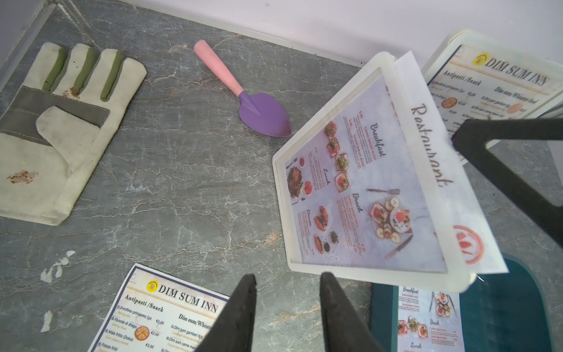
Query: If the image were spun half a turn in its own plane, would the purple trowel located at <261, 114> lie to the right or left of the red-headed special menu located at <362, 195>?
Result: right
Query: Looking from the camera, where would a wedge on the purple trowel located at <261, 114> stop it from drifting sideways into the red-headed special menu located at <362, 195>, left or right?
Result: right
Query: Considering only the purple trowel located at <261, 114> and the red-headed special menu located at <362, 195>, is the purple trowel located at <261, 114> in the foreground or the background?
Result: the background
